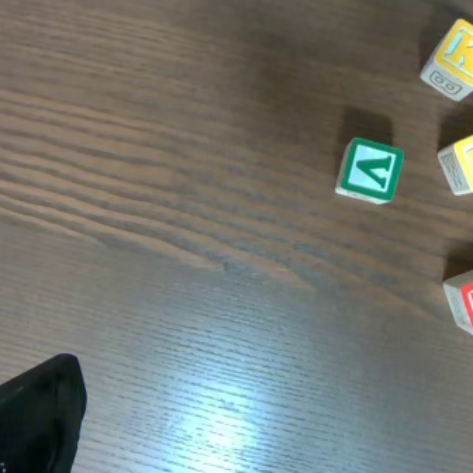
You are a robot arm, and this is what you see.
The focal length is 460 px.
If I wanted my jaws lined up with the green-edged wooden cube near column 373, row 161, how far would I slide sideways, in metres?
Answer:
0.041 metres to the right
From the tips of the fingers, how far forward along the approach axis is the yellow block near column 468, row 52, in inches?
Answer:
8.1 inches
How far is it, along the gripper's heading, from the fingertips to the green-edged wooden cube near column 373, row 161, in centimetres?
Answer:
17.5 centimetres
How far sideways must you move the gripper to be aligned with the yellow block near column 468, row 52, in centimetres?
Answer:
9.6 centimetres to the right
